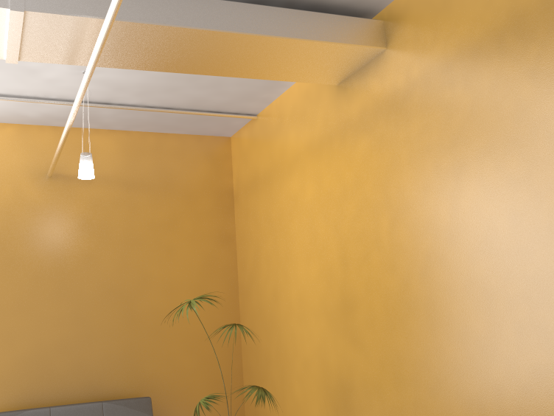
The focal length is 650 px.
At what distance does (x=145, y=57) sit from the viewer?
596 centimetres

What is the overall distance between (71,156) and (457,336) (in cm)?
611

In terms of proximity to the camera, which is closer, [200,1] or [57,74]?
[200,1]

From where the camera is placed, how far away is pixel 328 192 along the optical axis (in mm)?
7264

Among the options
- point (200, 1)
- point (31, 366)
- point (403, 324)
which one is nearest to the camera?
point (200, 1)

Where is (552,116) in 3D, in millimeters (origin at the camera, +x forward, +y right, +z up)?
(4386, 1863, 620)

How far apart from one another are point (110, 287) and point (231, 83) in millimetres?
3325

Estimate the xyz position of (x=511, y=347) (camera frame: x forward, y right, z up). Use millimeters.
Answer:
(4720, 1689, -1004)

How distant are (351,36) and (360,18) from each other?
9.0 inches

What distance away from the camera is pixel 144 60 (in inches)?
236

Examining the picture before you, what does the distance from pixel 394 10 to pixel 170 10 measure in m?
2.14

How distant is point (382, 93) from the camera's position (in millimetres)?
6291

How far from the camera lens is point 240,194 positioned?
9.80 meters

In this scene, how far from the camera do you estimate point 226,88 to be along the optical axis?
26.6 feet

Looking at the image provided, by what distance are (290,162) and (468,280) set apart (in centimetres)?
352

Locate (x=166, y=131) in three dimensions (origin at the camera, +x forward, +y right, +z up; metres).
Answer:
(9.75, -1.65, 1.14)

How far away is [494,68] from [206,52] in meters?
2.54

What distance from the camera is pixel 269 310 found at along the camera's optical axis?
8.75m

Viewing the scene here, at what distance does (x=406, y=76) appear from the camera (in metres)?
5.94

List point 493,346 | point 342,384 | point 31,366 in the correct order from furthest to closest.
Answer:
point 31,366, point 342,384, point 493,346

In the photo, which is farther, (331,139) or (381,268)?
(331,139)

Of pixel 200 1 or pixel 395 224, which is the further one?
pixel 395 224

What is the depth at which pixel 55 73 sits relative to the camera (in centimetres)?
734
